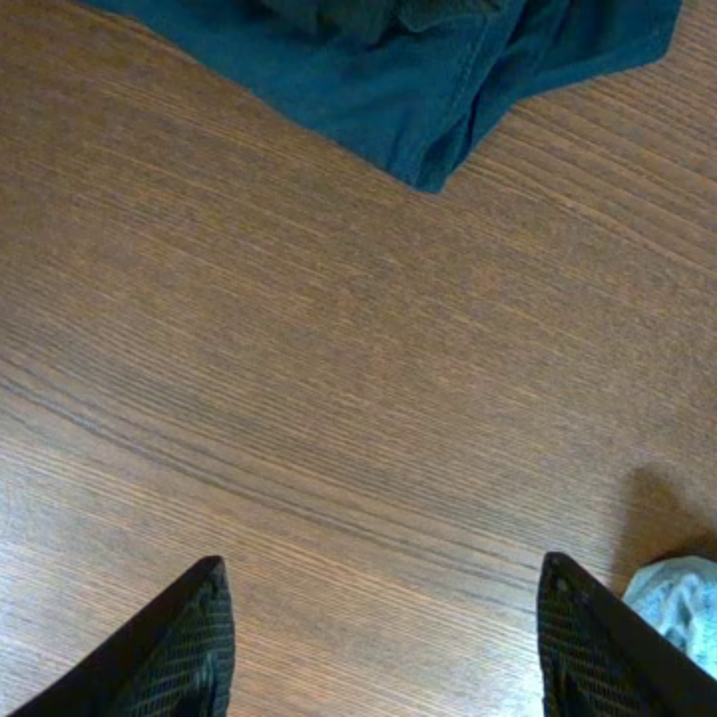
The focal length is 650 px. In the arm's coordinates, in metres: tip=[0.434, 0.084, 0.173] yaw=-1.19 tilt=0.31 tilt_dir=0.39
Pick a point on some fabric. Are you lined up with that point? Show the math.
Fabric: pixel (403, 96)
Where the gripper would land: (390, 378)
Error right in the picture ≈ 0.003 m
Error up in the picture ≈ 0.104 m
Picture right, in the arm's axes = (cos(yaw), sin(yaw)) = (cos(-1.19), sin(-1.19)) = (0.372, -0.928)
Picture up, in the arm's axes = (-sin(yaw), cos(yaw)) = (0.928, 0.372)
Move = error right * picture right + error up * picture up = 0.003 * (0.372, -0.928) + 0.104 * (0.928, 0.372) = (0.098, 0.036) m
Goal = tip + move = (0.434, 0.084) + (0.098, 0.036) = (0.532, 0.120) m
Distance to move = sqrt(0.098^2 + 0.036^2) = 0.104 m
Lined up (within 0.02 m)? 0.104 >= 0.02, so no
